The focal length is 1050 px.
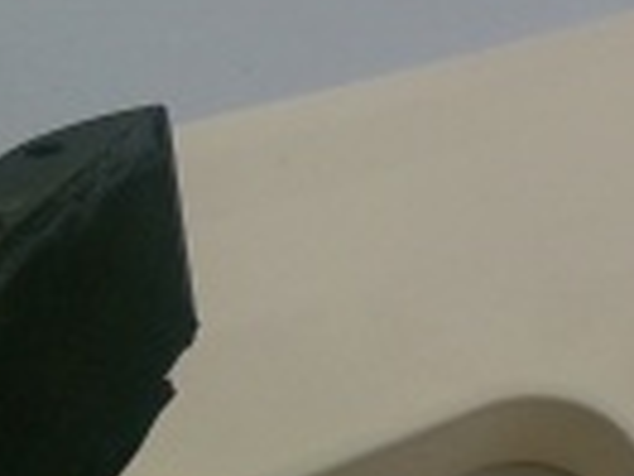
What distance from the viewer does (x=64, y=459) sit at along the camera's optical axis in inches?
3.18

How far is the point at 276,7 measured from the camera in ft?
0.862

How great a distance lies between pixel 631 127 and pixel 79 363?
0.512ft

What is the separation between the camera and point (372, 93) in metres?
0.229

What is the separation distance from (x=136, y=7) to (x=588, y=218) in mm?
131

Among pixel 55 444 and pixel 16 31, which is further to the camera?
pixel 16 31

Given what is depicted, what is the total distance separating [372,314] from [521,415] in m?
0.039

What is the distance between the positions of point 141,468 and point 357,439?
3.5 centimetres

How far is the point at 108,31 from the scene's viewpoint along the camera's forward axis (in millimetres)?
259

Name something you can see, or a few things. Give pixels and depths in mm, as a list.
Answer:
- cream dustpan (578,247): 186 mm

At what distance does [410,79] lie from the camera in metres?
0.231

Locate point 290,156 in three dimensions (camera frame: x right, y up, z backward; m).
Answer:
(-0.004, 0.016, -0.215)

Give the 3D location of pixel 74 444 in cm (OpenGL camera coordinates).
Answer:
(-1.6, -1.4, -8.2)

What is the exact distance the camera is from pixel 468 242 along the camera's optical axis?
0.191 m

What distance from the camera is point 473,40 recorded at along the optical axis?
245 mm

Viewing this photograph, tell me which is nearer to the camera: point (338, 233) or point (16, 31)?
point (338, 233)

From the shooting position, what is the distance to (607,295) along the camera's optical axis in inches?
6.97

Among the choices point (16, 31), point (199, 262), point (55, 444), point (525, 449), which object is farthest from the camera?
point (16, 31)
